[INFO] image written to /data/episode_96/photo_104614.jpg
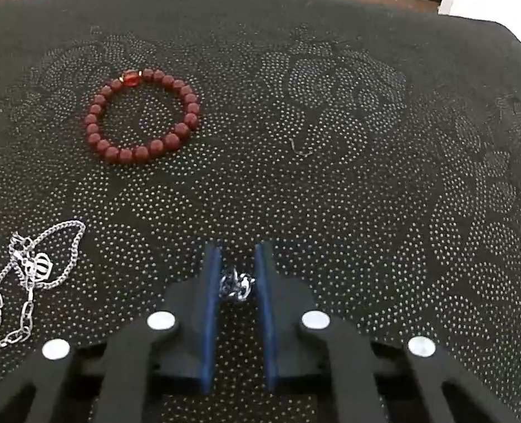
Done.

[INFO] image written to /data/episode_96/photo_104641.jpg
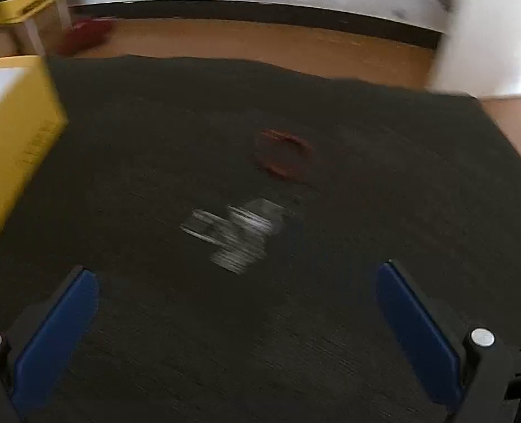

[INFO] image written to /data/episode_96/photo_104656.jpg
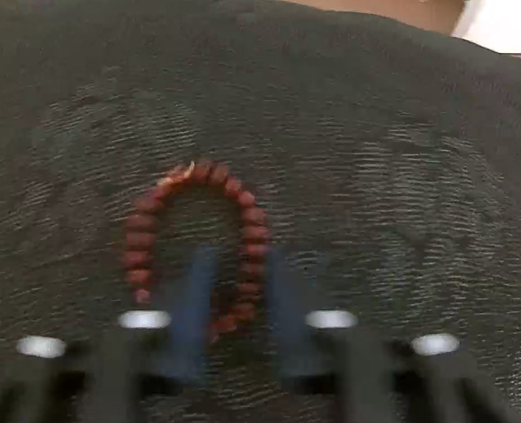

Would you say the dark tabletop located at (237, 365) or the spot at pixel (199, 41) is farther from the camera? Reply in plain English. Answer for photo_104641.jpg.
Of the dark tabletop located at (237, 365) and the spot at pixel (199, 41), the one farther from the camera is the spot at pixel (199, 41).

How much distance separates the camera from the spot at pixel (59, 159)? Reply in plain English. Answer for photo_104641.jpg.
In camera coordinates, the spot at pixel (59, 159) has a depth of 36.2 cm.

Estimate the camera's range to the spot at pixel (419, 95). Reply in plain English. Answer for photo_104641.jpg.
The distance from the camera to the spot at pixel (419, 95) comes out to 46.2 cm.

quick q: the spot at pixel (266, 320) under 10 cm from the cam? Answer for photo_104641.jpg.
No

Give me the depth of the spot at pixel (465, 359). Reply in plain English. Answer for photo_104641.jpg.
The estimated depth of the spot at pixel (465, 359) from the camera is 6.9 cm.

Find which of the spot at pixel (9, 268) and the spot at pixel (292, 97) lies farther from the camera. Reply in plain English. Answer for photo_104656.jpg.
Of the spot at pixel (9, 268) and the spot at pixel (292, 97), the one with the larger depth is the spot at pixel (292, 97).

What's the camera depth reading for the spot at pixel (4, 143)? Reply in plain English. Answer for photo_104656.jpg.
Along the camera's viewing axis, the spot at pixel (4, 143) is 13.4 cm out.

